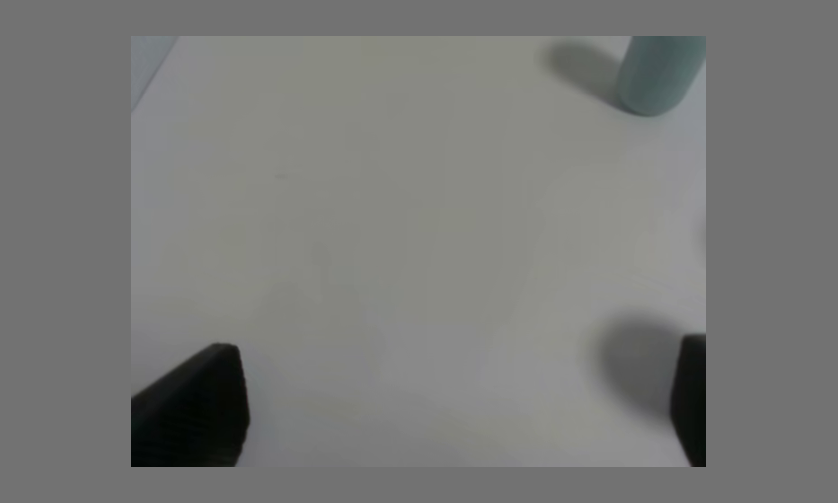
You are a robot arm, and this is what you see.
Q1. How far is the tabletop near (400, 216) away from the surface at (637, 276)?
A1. 15.5 cm

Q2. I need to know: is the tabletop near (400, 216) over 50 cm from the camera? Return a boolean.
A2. False

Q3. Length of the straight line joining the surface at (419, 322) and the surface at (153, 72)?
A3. 31.4 cm

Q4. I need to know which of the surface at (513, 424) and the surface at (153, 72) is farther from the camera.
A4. The surface at (153, 72)

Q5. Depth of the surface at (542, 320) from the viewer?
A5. 32.6 cm

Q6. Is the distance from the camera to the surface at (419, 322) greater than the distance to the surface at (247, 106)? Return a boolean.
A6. False

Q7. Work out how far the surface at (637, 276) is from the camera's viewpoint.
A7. 33.8 cm

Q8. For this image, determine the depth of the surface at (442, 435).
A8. 29.8 cm

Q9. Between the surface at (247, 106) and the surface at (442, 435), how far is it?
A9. 28.7 cm

